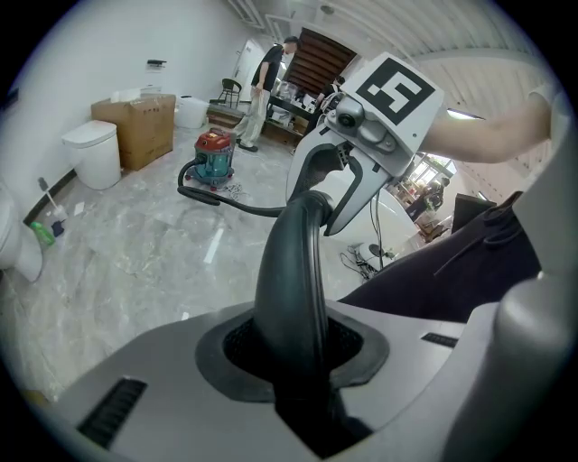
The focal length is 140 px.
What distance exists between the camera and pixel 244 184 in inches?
52.29

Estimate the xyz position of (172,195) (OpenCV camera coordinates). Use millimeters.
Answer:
(-936, -308, 886)

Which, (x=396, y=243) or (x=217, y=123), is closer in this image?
(x=396, y=243)

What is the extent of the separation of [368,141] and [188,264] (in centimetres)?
91.4

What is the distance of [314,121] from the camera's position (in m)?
2.13

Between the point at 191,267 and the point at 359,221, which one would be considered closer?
the point at 191,267

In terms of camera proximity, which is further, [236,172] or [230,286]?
[236,172]

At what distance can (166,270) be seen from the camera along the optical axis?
602 mm

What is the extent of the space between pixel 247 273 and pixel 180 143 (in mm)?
1972

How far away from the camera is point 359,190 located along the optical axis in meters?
0.14

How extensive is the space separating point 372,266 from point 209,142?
181.1 centimetres

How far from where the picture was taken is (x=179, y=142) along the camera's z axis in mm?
1354

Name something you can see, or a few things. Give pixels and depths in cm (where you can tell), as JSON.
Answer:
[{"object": "curved black end tube", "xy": [293, 280]}, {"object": "vacuum cleaner", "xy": [214, 154], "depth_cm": 91.0}]

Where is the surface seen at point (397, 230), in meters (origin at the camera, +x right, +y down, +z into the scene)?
(1.222, -0.032, 1.292)

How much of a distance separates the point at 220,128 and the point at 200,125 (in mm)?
432

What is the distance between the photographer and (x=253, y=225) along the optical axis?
1.06m

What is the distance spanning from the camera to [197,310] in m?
0.57

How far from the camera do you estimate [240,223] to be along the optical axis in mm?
1020
